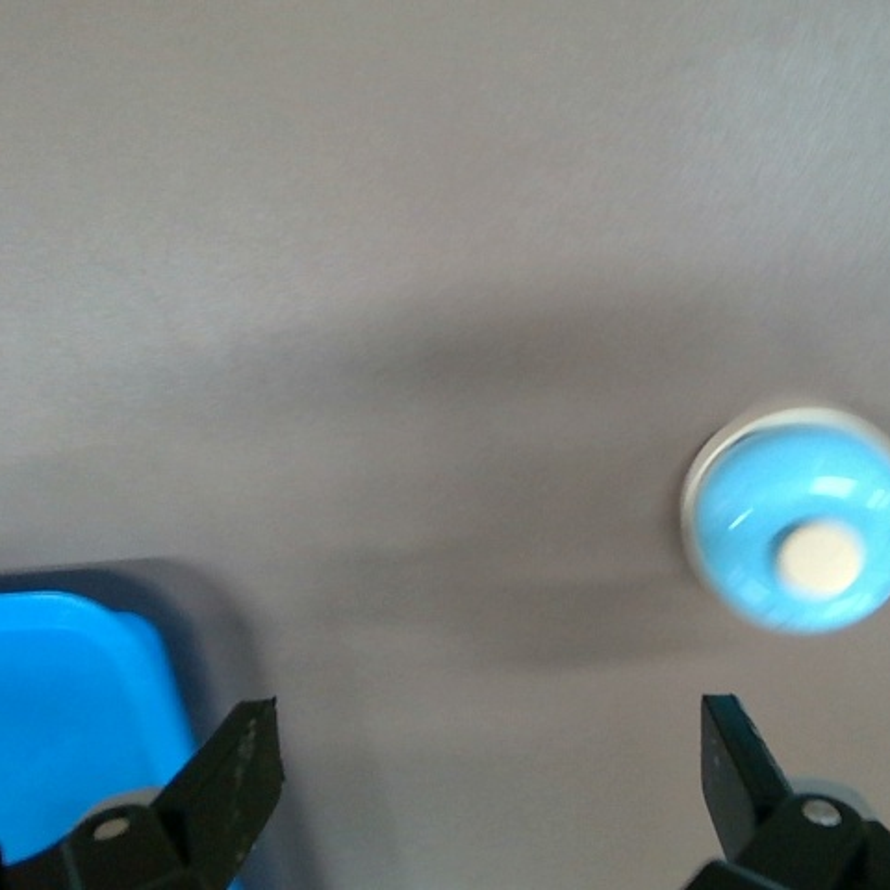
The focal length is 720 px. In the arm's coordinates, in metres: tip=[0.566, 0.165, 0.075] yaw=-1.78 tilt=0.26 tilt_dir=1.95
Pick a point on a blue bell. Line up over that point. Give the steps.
Blue bell: pixel (801, 520)
Where the gripper would land: (553, 566)
Offset right in the image ≈ 0.071 m
Offset up in the image ≈ 0.036 m
Image right, in the arm's axes = (cos(yaw), sin(yaw)) = (cos(-1.78), sin(-1.78)) = (-0.208, -0.978)
Image up, in the arm's axes = (-sin(yaw), cos(yaw)) = (0.978, -0.208)
Move = offset right × image right + offset up × image up = 0.071 × (-0.208, -0.978) + 0.036 × (0.978, -0.208) = (0.020, -0.077) m
New position = tip + move = (0.566, 0.165) + (0.020, -0.077) = (0.586, 0.088) m
Length of the move = √(0.020² + (-0.077)²) = 0.080 m
Lined up to begin with (within 0.02 m)? 0.080 ≥ 0.02, so no
